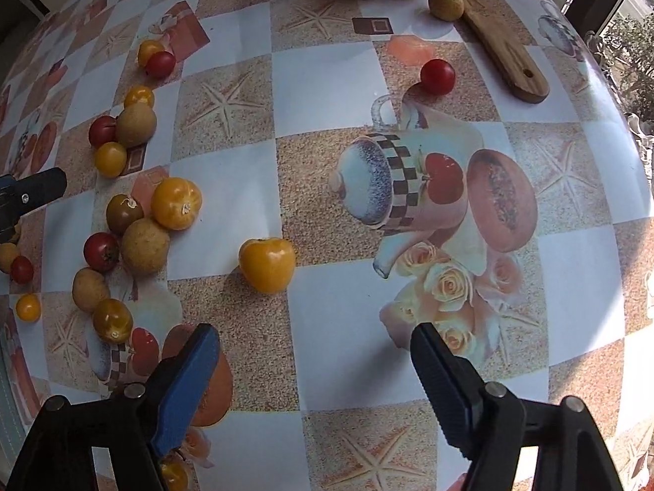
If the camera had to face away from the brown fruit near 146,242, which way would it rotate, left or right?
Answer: right
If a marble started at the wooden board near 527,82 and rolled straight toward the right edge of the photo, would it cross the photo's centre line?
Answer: no
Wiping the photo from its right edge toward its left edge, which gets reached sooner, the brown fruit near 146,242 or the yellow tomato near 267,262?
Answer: the yellow tomato
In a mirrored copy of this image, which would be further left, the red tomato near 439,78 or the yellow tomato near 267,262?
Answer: the red tomato
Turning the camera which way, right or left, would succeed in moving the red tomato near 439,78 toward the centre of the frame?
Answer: right
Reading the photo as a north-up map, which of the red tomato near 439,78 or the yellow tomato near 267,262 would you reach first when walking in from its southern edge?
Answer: the yellow tomato
